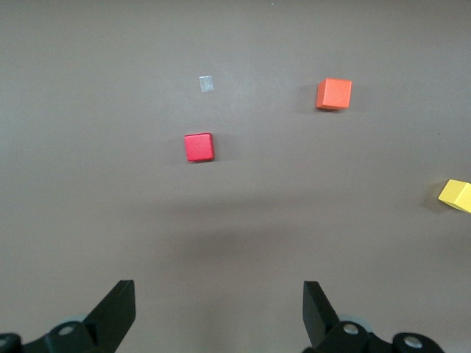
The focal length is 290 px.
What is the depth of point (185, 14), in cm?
54.2
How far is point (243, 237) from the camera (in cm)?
61.5
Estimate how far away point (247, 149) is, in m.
0.586
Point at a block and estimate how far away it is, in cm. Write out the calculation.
Location: (334, 91)
Edge pixels: (317, 92), (349, 96)
Span in pixels = sqrt((349 - 317)^2 + (96 - 92)^2) = 32 px
True span: about 6.1 cm
Depth = focal length * true span / span in pixels = 290 * 6.1 / 32 = 55.3 cm
